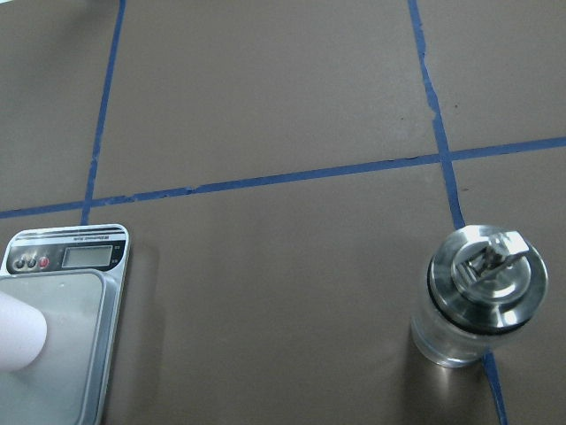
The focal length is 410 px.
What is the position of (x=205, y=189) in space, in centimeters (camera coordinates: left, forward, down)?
(8.5, 44.4, -2.3)

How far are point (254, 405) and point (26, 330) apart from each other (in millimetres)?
205

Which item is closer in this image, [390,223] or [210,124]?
[390,223]

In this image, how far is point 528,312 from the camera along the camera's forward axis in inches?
7.32

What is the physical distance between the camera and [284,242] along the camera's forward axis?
40.1 centimetres

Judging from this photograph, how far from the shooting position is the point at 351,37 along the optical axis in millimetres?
486

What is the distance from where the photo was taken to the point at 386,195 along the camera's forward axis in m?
0.40

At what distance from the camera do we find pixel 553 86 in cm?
40.7

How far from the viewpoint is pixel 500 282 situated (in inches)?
7.27

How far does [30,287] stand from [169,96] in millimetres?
265

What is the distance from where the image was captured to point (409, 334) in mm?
345

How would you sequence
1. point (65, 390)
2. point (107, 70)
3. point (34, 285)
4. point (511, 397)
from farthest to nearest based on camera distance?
point (107, 70) > point (34, 285) > point (65, 390) > point (511, 397)

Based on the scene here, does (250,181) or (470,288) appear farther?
(250,181)

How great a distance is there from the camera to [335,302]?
14.49 inches

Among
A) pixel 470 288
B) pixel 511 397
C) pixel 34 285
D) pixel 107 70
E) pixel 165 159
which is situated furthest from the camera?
pixel 107 70

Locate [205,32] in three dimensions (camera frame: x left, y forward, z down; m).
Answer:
(0.104, 0.542, -0.237)

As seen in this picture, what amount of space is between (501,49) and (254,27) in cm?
29.3

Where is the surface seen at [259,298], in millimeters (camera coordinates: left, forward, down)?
(23, 384, 82)

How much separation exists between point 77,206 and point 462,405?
437mm

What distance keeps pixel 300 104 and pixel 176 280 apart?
23.5cm

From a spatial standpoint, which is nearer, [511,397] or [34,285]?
[511,397]

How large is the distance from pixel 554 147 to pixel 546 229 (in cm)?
8.4

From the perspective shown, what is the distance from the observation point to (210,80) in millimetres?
506
